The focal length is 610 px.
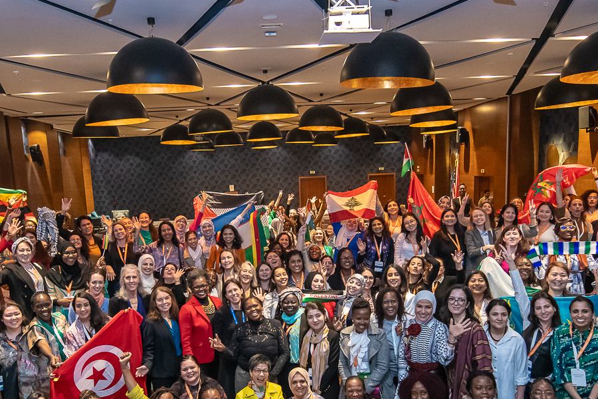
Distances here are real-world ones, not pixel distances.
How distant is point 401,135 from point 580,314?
62.8ft

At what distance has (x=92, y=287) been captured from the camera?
5.33 meters

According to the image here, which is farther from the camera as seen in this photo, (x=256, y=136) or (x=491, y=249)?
(x=256, y=136)

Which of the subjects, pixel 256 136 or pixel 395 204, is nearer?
pixel 395 204

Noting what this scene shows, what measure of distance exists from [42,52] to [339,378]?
531 centimetres

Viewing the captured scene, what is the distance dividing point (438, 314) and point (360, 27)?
89.1 inches

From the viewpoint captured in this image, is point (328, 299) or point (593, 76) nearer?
point (593, 76)

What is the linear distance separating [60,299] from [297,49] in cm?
419

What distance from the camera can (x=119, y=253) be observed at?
24.7ft

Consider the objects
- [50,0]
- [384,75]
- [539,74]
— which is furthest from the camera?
[539,74]

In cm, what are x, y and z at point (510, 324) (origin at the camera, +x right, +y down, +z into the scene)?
(159, 95, 451)

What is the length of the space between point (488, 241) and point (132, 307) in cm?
410

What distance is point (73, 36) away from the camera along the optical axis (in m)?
6.66

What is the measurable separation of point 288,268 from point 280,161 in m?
17.5

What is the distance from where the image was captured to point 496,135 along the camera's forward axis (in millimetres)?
15048

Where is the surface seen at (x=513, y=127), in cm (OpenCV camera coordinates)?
(479, -154, 1398)

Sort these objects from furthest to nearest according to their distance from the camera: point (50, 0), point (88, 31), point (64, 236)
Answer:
point (64, 236) > point (88, 31) > point (50, 0)

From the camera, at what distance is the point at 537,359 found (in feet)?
14.3

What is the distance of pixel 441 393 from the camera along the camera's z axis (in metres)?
4.29

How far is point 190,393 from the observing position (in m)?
4.47

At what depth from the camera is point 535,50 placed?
8.36 m

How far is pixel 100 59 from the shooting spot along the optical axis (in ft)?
26.2

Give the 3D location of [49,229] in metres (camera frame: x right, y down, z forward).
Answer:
(-3.33, 0.43, 8.17)
